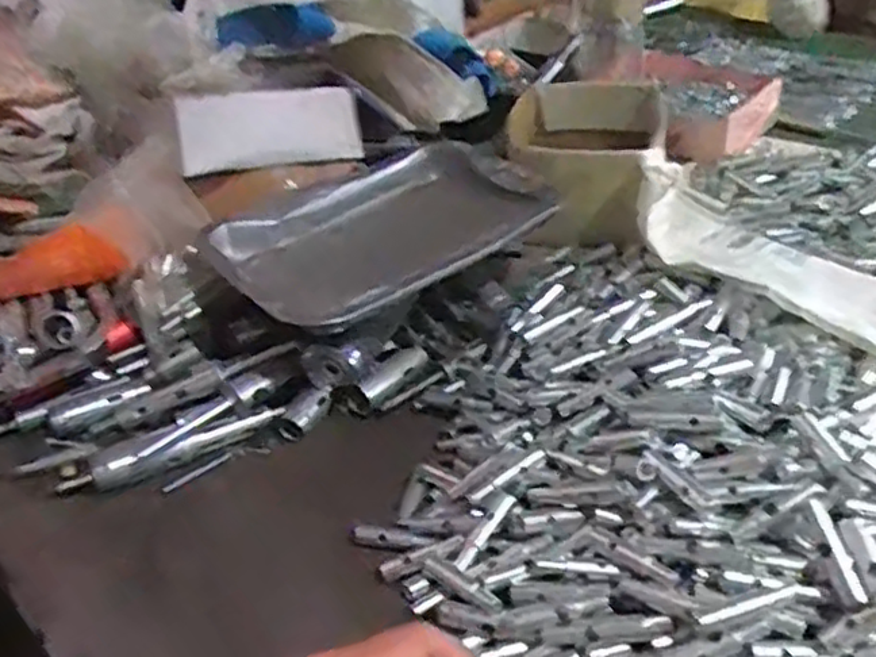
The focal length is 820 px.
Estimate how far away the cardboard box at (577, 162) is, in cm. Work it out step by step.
Opposite edges: (585, 81), (585, 243)
Actual size ≈ 15.3 cm
Size in the image = 243 - 81 = 162 px
Distance = focal length * actual size / size in the image = 820 * 15.3 / 162 = 77.4 cm
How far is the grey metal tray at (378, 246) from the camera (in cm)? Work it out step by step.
Opposite edges: (239, 292), (532, 178)
Actual size ≈ 23.7 cm
Size in the image = sqrt((532 - 239)^2 + (292 - 178)^2) = 314 px
Distance = focal length * actual size / size in the image = 820 * 23.7 / 314 = 61.9 cm
